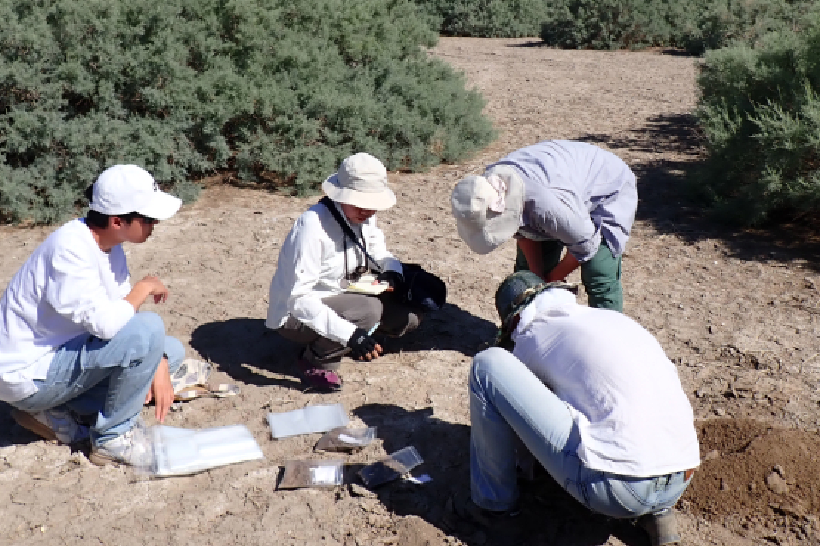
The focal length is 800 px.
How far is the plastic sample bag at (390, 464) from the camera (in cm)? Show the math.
Endpoints: (362, 480), (419, 454)
True size: about 26.8 cm
Size in the image = sqrt((419 - 362)^2 + (480 - 454)^2) = 63 px
Distance from the camera = focal length * true size / size in the image = 800 * 26.8 / 63 = 340.3 cm
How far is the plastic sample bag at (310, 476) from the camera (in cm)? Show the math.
Endpoints: (282, 475), (343, 475)
True size: about 25.6 cm
Size in the image = 343 - 282 = 61 px
Distance from the camera = focal length * true size / size in the image = 800 * 25.6 / 61 = 335.7 cm
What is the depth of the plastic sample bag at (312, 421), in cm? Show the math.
Endpoints: (269, 426), (347, 415)
True size: about 37.8 cm
Size in the image = sqrt((347 - 269)^2 + (426 - 415)^2) = 79 px
Distance from the camera = focal length * true size / size in the image = 800 * 37.8 / 79 = 382.8 cm
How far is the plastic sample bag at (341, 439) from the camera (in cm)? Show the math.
Endpoints: (318, 439), (374, 439)
True size: about 25.5 cm
Size in the image = 374 - 318 = 56 px
Distance from the camera = focal length * true size / size in the image = 800 * 25.5 / 56 = 364.3 cm
